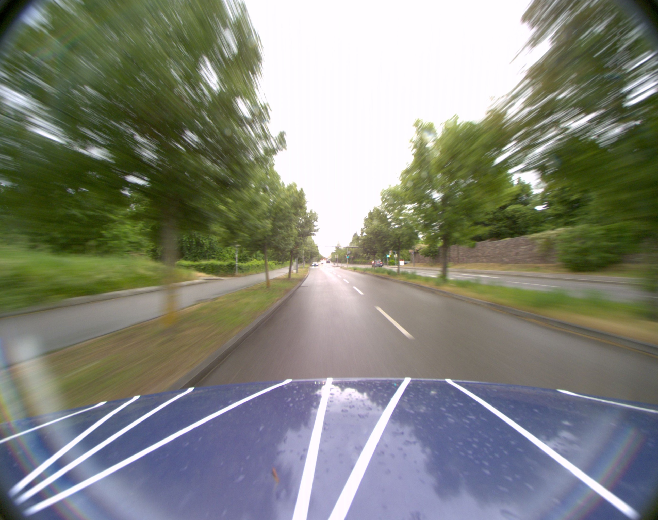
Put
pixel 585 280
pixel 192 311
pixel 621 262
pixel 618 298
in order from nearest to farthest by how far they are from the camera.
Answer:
pixel 192 311 < pixel 618 298 < pixel 585 280 < pixel 621 262

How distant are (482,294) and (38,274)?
14682 millimetres

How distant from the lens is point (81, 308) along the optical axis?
746cm

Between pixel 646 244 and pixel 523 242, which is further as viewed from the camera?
pixel 523 242

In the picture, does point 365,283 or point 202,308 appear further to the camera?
point 365,283

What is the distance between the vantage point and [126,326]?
564 centimetres

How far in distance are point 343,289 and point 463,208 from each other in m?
7.33

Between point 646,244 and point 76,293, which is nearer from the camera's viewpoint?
point 646,244

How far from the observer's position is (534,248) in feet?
74.7

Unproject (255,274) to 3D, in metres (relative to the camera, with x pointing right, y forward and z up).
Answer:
(-8.49, 26.35, -1.34)

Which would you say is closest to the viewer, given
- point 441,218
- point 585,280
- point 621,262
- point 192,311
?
point 192,311

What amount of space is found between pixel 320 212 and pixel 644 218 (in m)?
17.1

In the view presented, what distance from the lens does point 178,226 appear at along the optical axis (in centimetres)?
519

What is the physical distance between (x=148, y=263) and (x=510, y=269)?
30151mm

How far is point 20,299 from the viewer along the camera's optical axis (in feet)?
21.0

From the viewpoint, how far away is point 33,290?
6883 mm

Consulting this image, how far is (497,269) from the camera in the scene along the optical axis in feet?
82.7

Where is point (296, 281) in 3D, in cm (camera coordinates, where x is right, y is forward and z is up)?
(-265, 1825, -153)

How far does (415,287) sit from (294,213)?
757 centimetres

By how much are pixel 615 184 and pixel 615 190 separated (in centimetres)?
25

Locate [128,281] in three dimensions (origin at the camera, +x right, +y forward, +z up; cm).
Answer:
(-866, 991, -81)

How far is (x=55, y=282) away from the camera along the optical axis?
735 centimetres

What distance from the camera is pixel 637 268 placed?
14.8 metres
